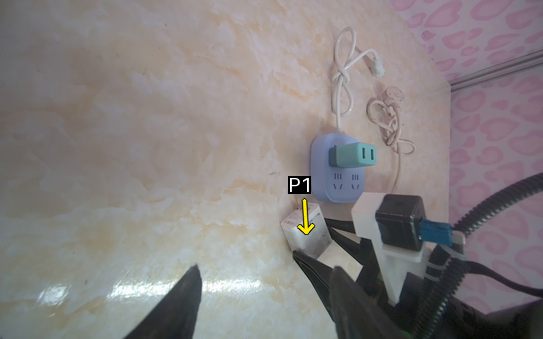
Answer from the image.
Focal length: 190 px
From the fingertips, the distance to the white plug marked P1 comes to 6.1in.
